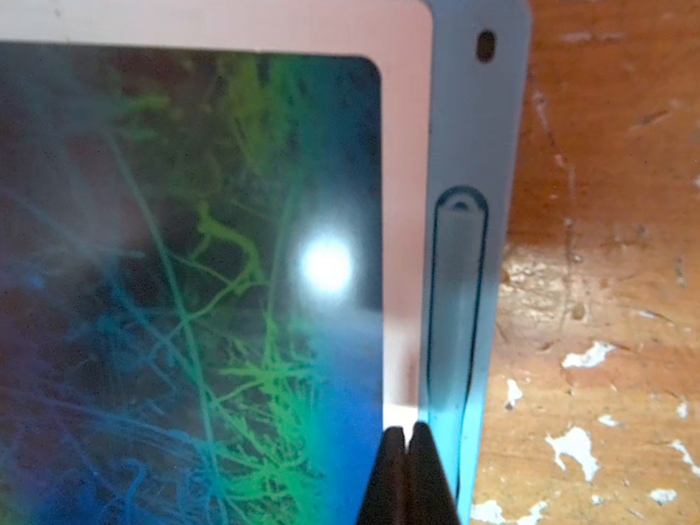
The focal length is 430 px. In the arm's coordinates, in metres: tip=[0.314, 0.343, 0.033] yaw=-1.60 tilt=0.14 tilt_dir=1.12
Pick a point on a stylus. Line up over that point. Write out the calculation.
Stylus: at (455, 294)
Where the gripper would land: (419, 410)
Offset right in the picture ≈ 0.007 m
Offset up in the picture ≈ 0.032 m
Picture right, in the arm's axes = (cos(yaw), sin(yaw)) = (cos(-1.60), sin(-1.60)) = (-0.029, -1.000)
Picture up, in the arm's axes = (-sin(yaw), cos(yaw)) = (1.000, -0.029)
Move = offset right * picture right + offset up * picture up = 0.007 * (-0.029, -1.000) + 0.032 * (1.000, -0.029) = (0.032, -0.008) m
Goal = tip + move = (0.314, 0.343) + (0.032, -0.008) = (0.346, 0.335) m
Distance to move = sqrt(0.032^2 + (-0.008)^2) = 0.033 m
Lined up already (within 0.02 m)? 0.033 >= 0.02, so no
